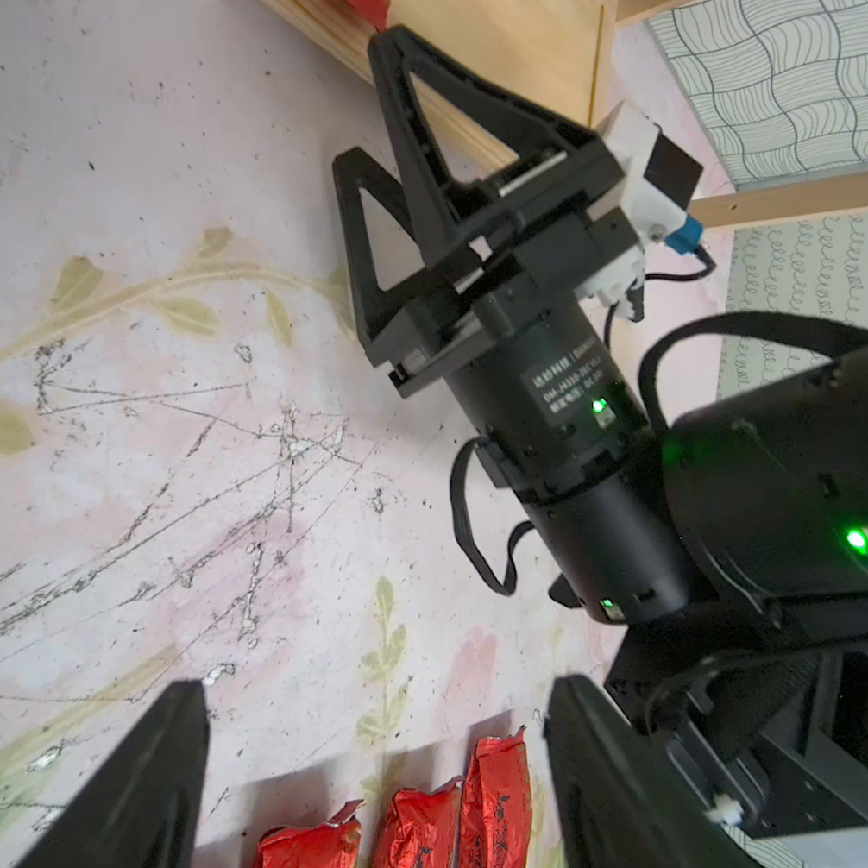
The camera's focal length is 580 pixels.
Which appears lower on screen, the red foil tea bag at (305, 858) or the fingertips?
The red foil tea bag at (305, 858).
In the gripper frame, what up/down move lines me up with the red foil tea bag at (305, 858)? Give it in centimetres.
20.2 cm down.
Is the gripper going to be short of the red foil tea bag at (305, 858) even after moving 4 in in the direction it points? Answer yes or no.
No.
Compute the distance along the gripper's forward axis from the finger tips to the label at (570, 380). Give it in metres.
Approx. 0.111 m.
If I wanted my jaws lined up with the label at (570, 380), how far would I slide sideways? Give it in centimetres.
6.4 cm right.
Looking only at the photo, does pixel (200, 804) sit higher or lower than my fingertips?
Lower.
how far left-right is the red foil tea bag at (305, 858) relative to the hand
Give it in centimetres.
3.2 cm left.
